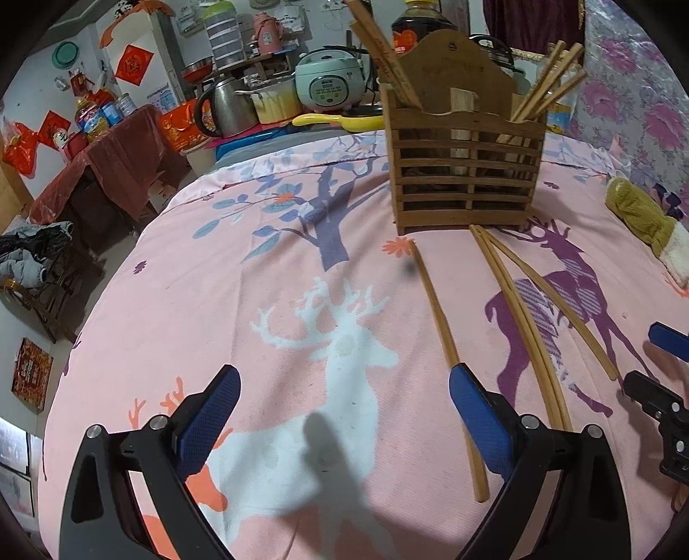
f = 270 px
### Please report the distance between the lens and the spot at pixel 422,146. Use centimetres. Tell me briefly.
That's 18.0 cm.

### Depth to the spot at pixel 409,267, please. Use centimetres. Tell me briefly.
Depth: 20.9 cm.

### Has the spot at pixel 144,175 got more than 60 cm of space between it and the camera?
Yes

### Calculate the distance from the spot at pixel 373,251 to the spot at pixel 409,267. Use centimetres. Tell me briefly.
It comes to 3.7 cm.

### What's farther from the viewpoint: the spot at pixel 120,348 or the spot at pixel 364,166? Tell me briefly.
It would be the spot at pixel 364,166.

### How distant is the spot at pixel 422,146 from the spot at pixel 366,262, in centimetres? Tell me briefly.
They're about 10.8 cm apart.

